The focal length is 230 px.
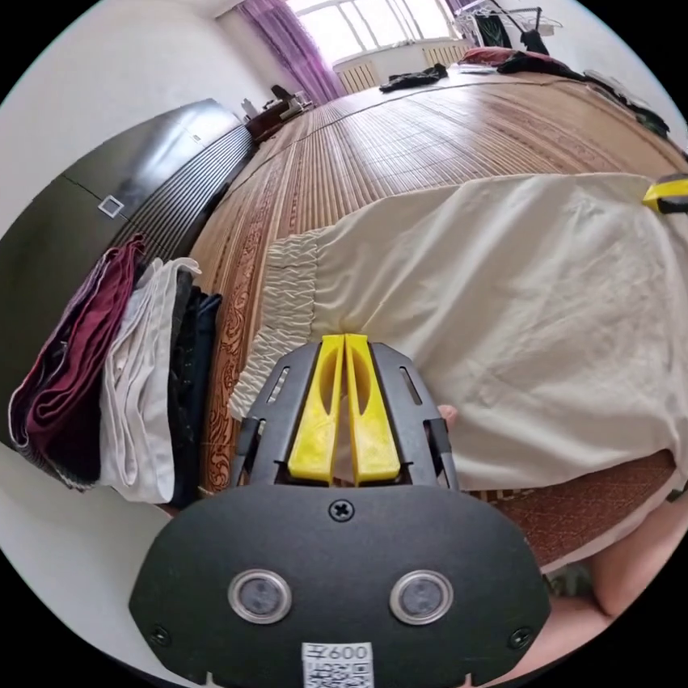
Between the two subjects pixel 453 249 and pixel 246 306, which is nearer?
pixel 453 249

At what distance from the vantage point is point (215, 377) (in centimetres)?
53.4

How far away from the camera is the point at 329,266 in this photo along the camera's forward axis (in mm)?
423

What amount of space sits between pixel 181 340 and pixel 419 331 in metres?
0.565

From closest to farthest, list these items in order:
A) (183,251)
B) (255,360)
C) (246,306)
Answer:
(255,360), (246,306), (183,251)

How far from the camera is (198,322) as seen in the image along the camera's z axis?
572 millimetres

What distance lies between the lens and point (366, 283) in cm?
38.9

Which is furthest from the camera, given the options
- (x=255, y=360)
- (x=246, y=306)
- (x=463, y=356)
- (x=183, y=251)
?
(x=183, y=251)

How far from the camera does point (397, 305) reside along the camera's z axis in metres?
0.351

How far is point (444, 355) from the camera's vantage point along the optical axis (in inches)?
11.92

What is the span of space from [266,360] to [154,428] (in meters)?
0.256

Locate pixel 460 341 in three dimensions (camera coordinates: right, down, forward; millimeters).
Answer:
(165, -3, 301)

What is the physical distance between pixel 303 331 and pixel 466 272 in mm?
288

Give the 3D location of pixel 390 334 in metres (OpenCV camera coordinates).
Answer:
(0.069, -0.015, 0.339)

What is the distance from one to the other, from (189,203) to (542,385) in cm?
236.9

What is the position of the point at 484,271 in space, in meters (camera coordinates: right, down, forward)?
(0.230, -0.117, 0.322)

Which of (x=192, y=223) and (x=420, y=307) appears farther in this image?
(x=192, y=223)

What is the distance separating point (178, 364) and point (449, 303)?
588mm

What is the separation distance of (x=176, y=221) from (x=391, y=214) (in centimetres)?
183.2

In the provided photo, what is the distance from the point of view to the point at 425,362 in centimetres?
30.9

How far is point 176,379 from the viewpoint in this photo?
0.444 metres

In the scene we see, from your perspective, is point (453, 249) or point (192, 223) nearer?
point (453, 249)

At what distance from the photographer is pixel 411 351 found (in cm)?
31.9
